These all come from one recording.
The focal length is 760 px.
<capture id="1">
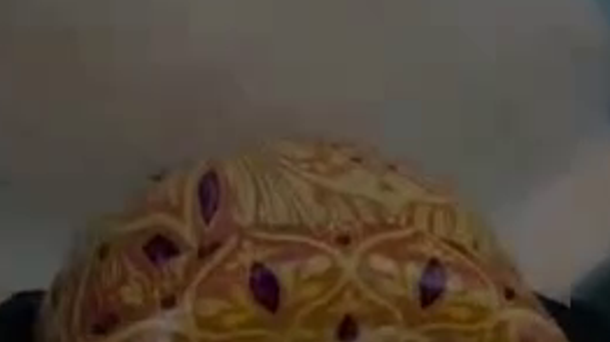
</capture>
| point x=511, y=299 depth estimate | 0.077 m. |
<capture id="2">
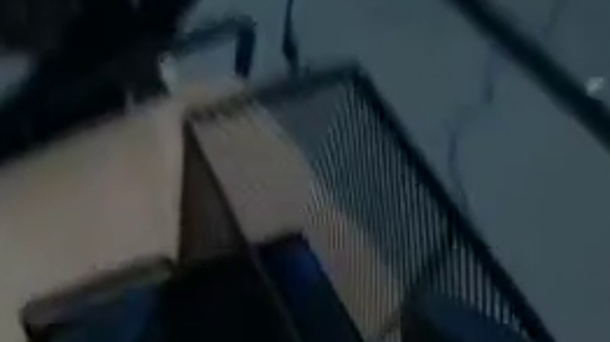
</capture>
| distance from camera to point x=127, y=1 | 0.319 m. |
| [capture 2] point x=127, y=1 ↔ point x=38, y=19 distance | 0.039 m. |
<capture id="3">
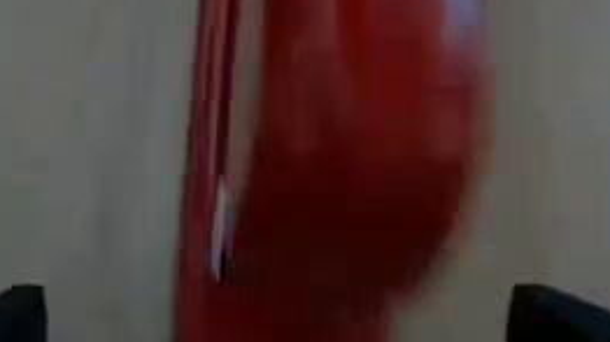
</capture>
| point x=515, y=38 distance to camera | 0.195 m. |
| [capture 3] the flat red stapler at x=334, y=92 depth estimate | 0.088 m. |
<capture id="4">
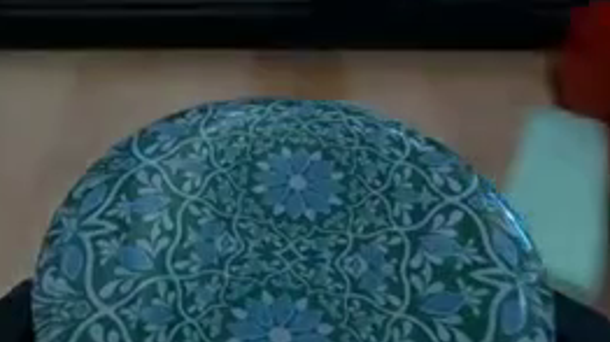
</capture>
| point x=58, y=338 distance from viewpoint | 0.077 m. |
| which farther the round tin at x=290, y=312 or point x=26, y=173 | Point x=26, y=173. |
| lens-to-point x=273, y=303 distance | 0.082 m. |
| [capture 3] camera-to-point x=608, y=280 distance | 0.172 m. |
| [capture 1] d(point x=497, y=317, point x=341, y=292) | 0.016 m. |
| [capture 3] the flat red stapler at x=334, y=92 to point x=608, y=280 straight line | 0.109 m. |
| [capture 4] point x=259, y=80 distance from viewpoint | 0.352 m. |
